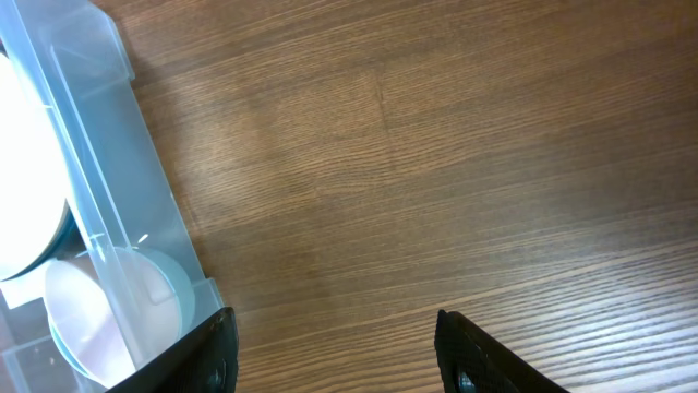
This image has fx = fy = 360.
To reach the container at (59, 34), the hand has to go left.
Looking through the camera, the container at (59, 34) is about 10 inches away.
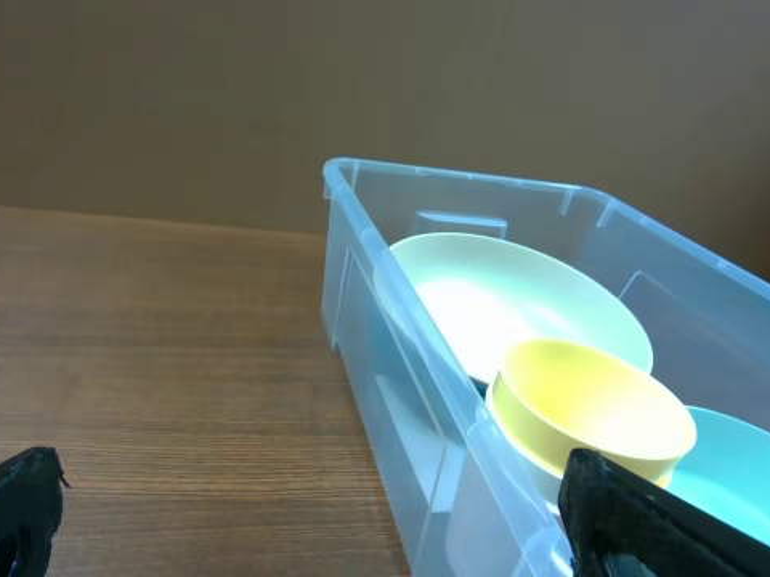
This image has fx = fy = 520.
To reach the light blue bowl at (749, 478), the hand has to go right.
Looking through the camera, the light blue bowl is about 12 inches away.
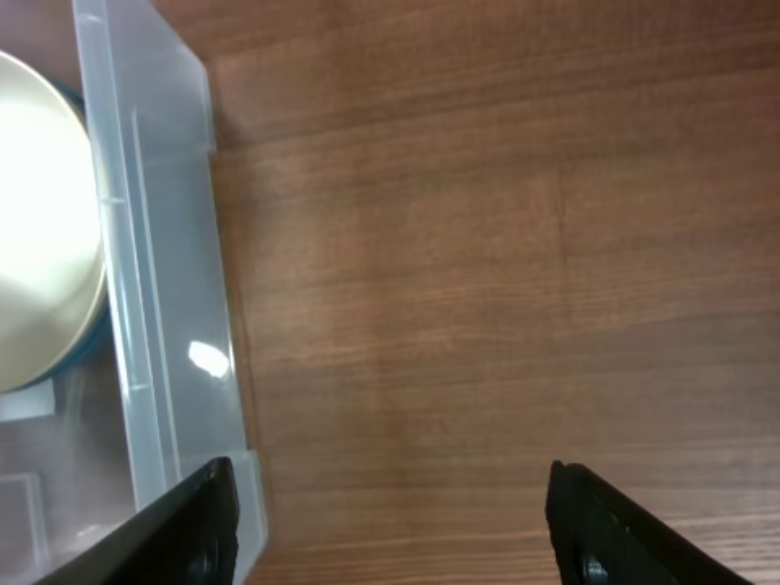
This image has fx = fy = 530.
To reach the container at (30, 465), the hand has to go left.
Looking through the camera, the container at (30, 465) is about 15 inches away.
